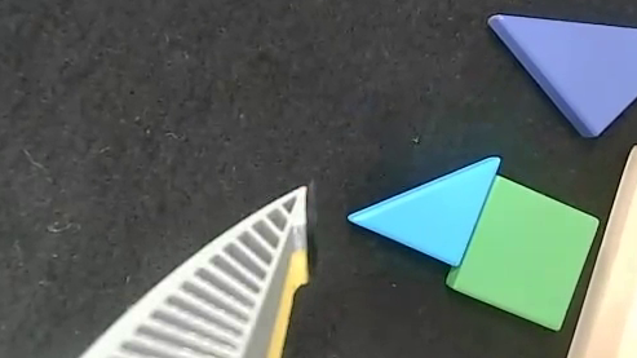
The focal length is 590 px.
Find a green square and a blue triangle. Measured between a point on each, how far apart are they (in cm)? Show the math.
Green square: pixel (523, 259), depth: about 16.7 cm
Blue triangle: pixel (593, 70), depth: about 17.4 cm
Gap across the image: about 5.9 cm
Depth gap = 17.4 - 16.7 = 0.7 cm
Distance = sqrt(gap across the image^2 + depth gap^2) = sqrt(5.9^2 + 0.7^2) = 5.9 cm
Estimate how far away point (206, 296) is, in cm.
9.7
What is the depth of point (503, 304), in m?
0.166
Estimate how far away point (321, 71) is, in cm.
16.9
